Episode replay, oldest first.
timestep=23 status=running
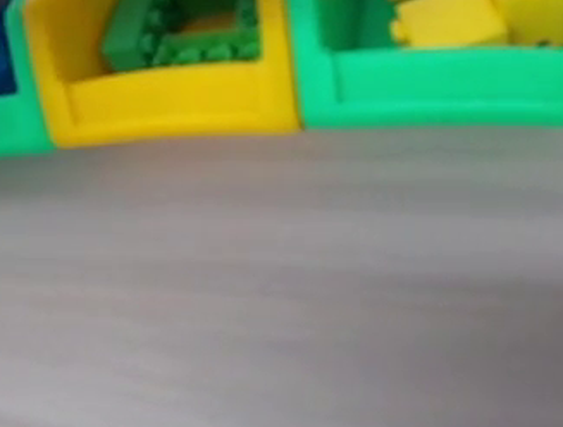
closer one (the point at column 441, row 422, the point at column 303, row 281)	the point at column 441, row 422
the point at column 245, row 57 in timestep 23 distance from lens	31 cm
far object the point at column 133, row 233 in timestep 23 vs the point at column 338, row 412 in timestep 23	the point at column 133, row 233 in timestep 23
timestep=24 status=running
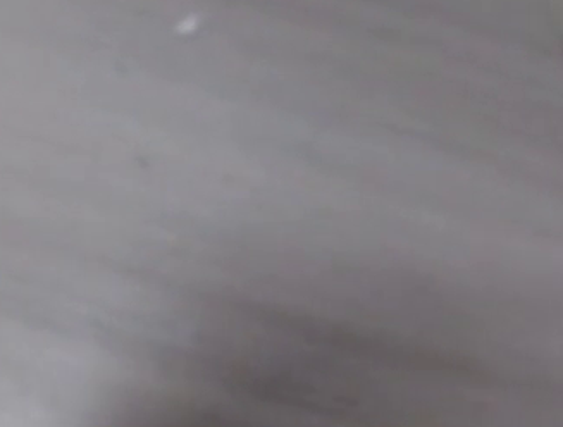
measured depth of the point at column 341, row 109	10 cm
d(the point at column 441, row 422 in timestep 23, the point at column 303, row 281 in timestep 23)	8 cm
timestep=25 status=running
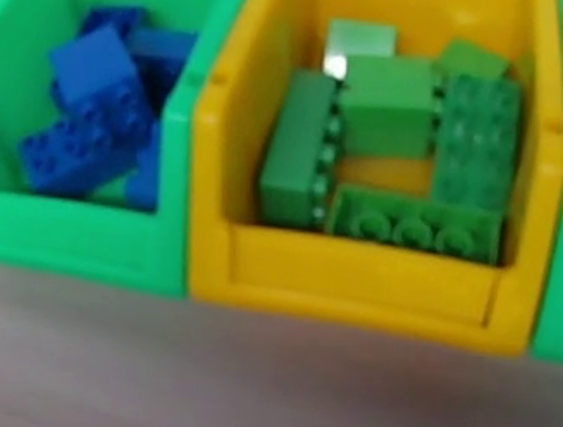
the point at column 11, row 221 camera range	27 cm
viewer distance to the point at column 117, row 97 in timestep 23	30 cm
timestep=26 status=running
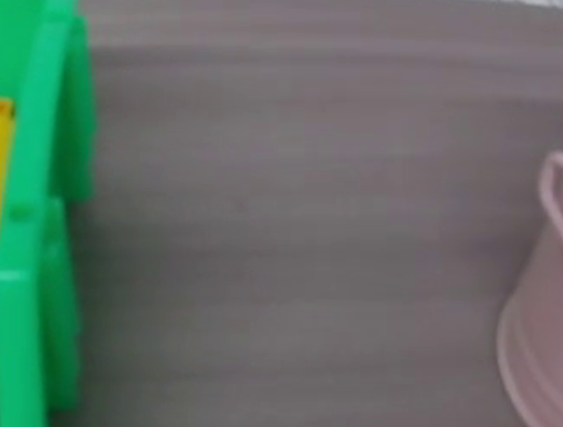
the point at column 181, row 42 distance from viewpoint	36 cm
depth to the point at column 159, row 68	34 cm
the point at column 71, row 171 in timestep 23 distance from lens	35 cm
